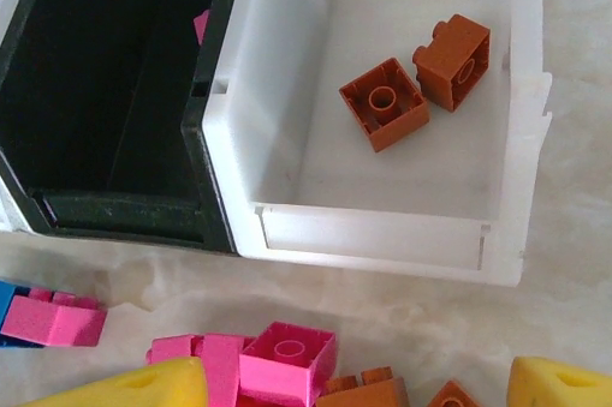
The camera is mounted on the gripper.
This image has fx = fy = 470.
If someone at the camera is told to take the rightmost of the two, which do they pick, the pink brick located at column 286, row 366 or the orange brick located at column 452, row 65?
The orange brick.
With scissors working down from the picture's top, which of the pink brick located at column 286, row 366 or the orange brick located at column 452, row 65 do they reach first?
The orange brick.
